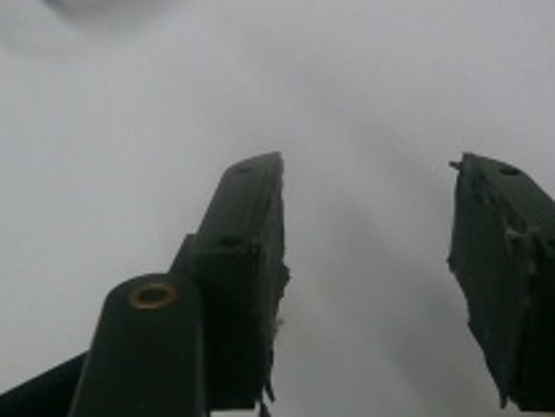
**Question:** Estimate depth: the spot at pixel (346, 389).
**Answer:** 0.155 m.

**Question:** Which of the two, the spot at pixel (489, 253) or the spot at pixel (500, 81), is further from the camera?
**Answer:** The spot at pixel (500, 81).

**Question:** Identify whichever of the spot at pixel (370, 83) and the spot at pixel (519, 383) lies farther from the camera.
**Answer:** The spot at pixel (370, 83).

